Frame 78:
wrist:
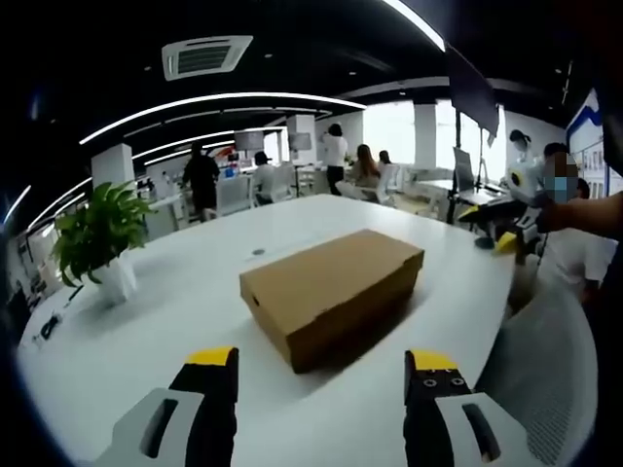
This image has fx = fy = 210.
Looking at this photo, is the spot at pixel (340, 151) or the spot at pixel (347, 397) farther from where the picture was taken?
spot at pixel (340, 151)
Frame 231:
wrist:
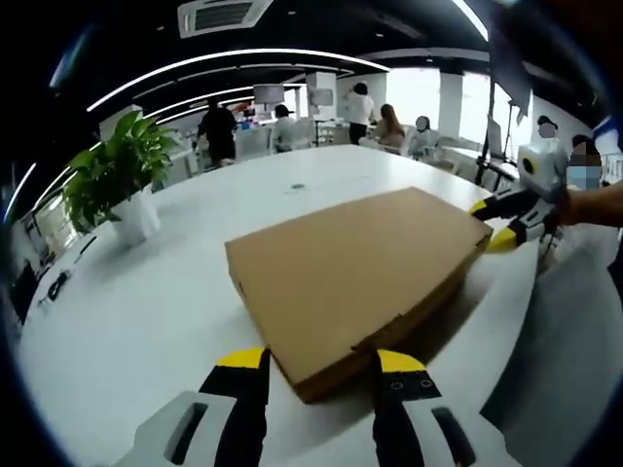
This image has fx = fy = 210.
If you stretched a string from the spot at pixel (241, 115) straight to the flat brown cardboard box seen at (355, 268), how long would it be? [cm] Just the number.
746.9
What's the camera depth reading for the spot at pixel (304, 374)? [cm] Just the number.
9.0
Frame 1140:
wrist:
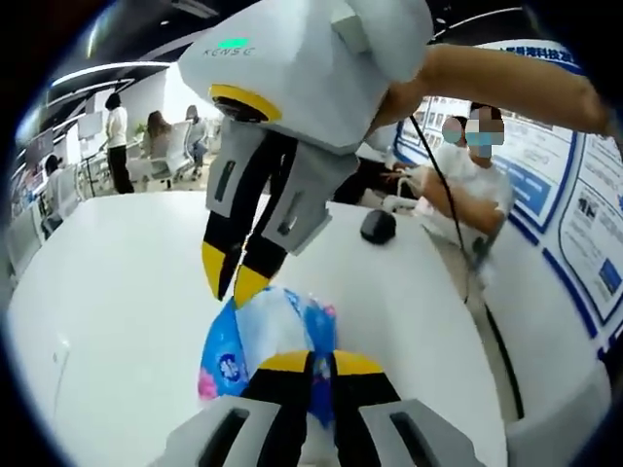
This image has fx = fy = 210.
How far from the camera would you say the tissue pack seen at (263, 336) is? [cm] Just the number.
13.5
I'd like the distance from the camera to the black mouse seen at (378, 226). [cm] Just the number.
35.0
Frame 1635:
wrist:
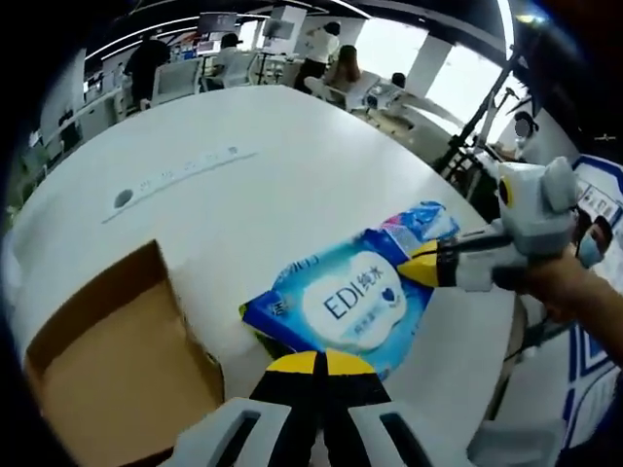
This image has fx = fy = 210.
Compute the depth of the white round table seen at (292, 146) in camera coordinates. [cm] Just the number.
36.6
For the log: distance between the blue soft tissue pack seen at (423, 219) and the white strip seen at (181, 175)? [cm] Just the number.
36.7
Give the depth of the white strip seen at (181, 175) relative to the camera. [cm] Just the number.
25.4
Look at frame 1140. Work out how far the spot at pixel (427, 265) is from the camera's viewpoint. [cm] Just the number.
32.7
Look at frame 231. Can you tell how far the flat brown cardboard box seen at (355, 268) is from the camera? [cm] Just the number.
14.8
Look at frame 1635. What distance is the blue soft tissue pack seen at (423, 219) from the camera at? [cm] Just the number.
24.4
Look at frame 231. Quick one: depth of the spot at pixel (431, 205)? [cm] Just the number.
24.8
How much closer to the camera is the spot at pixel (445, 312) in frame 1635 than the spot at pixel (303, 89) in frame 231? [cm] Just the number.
447.8
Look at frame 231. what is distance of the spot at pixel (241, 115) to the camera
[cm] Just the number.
531.4
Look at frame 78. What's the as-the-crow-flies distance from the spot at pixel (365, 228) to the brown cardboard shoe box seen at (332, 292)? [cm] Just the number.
51.3
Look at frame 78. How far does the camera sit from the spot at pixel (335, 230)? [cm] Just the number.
72.7
